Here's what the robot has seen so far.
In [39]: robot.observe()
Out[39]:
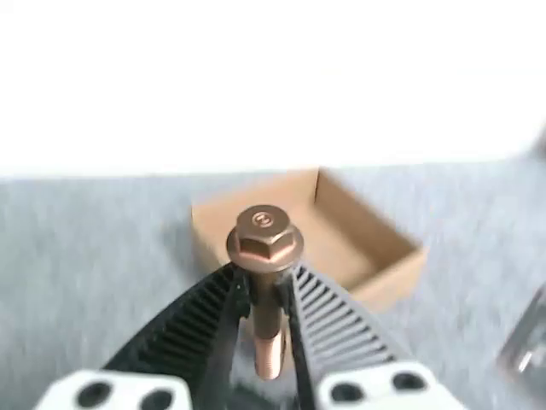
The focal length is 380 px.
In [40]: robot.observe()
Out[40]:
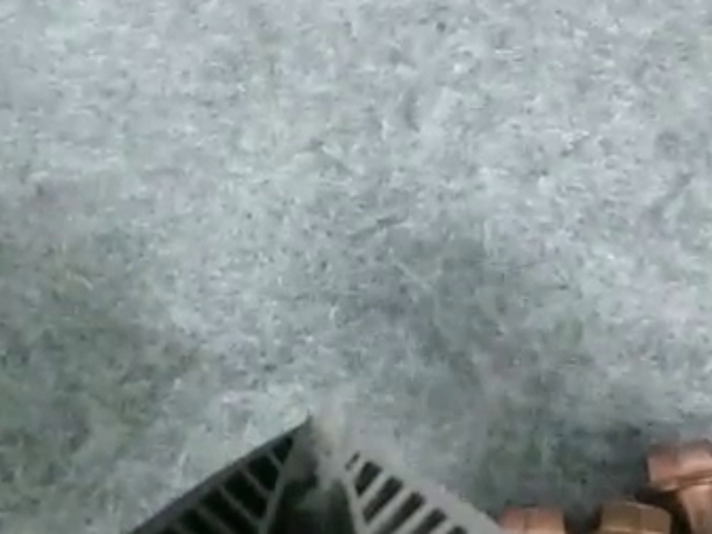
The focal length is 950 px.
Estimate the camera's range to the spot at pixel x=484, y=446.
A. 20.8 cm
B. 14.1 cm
A.
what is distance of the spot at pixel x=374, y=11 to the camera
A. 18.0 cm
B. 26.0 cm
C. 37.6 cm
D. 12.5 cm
B.
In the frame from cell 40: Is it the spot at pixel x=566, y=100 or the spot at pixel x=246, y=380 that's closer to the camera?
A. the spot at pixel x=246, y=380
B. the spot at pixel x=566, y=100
A.
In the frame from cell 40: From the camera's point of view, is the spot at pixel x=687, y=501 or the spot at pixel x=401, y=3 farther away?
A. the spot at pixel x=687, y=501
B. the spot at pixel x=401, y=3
B.
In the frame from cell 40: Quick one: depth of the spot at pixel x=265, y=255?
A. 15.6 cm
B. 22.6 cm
B.
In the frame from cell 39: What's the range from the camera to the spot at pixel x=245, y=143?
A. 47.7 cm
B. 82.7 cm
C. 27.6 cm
A.
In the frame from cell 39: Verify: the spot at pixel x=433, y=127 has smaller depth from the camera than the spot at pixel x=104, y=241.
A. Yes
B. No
B.
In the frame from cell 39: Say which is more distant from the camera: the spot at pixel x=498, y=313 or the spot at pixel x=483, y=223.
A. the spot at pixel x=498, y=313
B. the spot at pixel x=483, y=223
B.
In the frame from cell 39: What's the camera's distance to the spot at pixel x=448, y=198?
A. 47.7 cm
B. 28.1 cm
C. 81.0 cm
A.
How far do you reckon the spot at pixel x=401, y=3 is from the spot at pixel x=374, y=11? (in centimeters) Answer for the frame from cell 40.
0.8 cm
